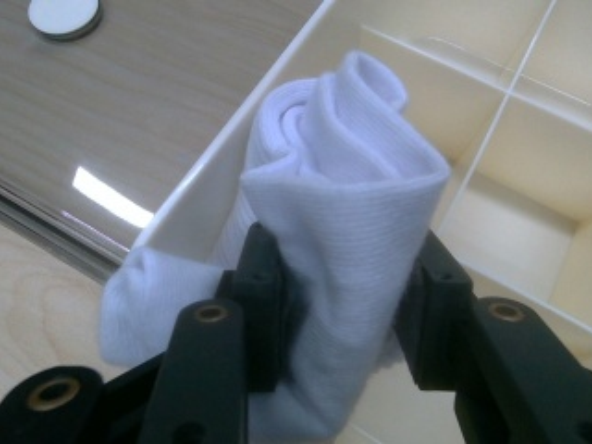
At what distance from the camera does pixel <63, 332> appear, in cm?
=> Estimated at 15.7 cm.
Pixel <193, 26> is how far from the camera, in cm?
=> Looks like 20.5 cm.
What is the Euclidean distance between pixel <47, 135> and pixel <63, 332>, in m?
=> Roughly 0.090 m in a straight line.
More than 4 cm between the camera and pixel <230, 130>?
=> Yes.
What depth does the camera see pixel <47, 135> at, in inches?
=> Approximately 7.3 in.
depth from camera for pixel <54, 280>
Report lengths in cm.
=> 16.4 cm or so.
